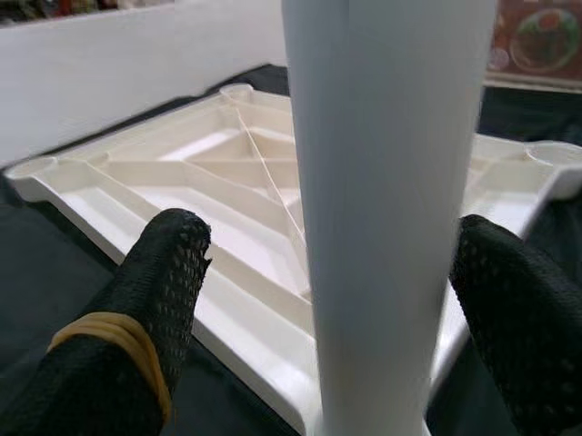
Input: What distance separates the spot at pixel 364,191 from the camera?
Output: I'd estimate 6.8 cm.
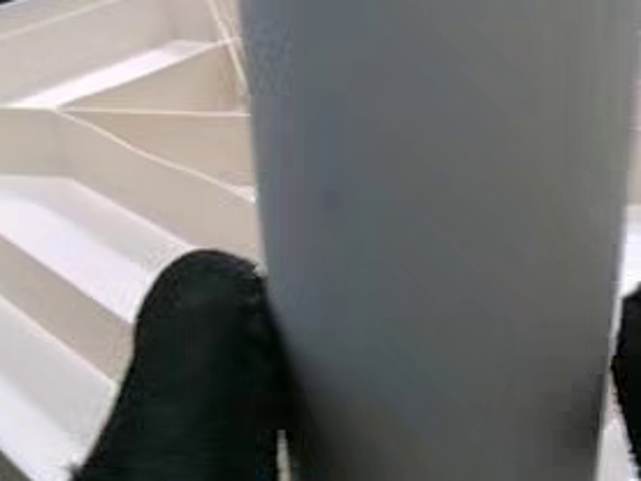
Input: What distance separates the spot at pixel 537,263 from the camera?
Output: I'd estimate 8.0 cm.
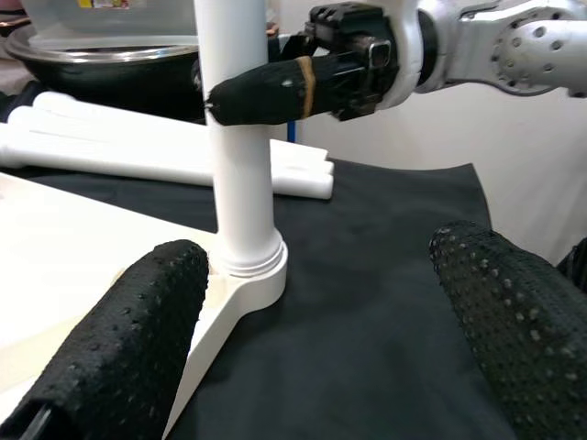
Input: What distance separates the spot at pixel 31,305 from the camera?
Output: I'd estimate 28.4 cm.
